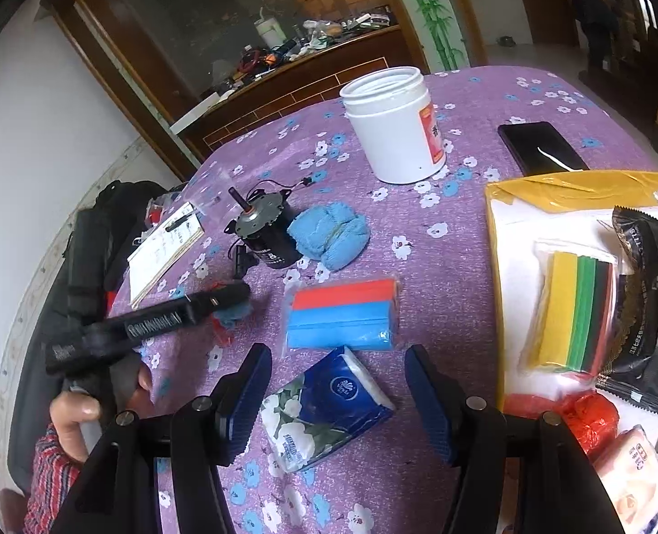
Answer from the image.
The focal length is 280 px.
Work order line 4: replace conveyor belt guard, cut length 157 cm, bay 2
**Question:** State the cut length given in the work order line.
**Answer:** 157 cm

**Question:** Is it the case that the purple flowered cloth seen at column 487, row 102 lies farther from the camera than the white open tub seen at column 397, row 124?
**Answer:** Yes

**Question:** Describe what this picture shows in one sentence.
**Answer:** A two-fingered black gripper is poised over a table with a purple flowered cloth, which holds assorted packets, a white jar, a small motor-like device and a phone, while a person's hand grips a black handle at the left.

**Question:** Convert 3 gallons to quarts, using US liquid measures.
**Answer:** 3 US gallons equal 12 quarts.

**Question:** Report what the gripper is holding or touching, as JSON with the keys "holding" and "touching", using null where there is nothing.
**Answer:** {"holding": null, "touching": null}

